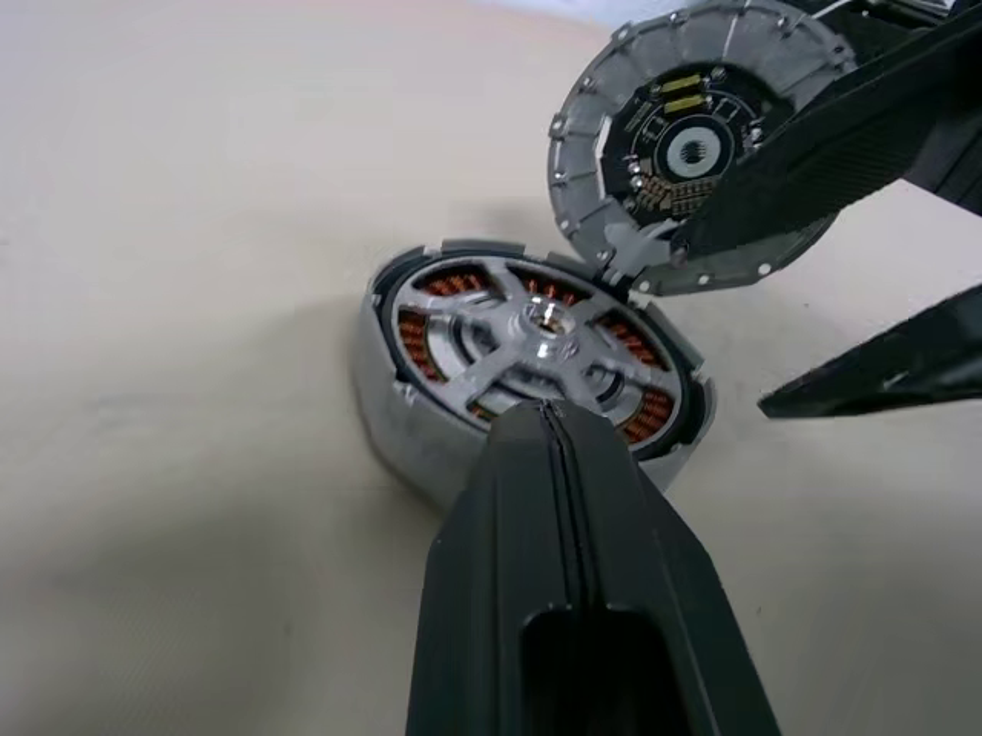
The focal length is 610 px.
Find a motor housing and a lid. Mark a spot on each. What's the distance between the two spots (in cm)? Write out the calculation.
Motor housing: pixel (385, 385), depth ≈ 13.7 cm
Lid: pixel (692, 146), depth ≈ 16.6 cm
Difference across the image ≈ 10.3 cm
Depth difference = 16.6 − 13.7 = 2.9 cm
Distance = √(difference across the image² + depth difference²) = √(10.3² + 2.9²) = 10.7 cm
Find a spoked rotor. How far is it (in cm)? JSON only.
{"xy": [537, 322], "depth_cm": 15.6}
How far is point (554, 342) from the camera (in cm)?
15.1
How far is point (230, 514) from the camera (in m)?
0.12
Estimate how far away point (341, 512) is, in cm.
13.0
